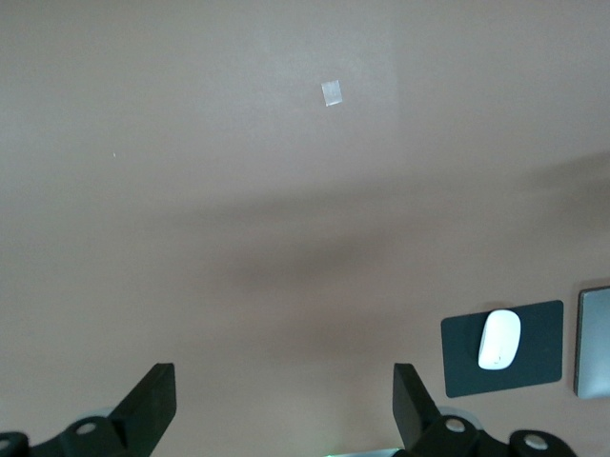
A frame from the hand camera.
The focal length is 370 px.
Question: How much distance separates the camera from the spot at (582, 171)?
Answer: Roughly 0.550 m from the viewpoint.

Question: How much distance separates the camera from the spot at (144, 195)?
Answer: Roughly 0.553 m from the viewpoint.

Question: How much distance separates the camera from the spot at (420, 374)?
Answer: Roughly 0.647 m from the viewpoint.

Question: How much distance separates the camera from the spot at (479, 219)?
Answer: Roughly 0.570 m from the viewpoint.

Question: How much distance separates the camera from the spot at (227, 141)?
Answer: Roughly 0.533 m from the viewpoint.

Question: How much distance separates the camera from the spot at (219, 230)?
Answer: Roughly 0.570 m from the viewpoint.

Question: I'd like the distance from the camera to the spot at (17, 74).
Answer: That's 0.504 m.

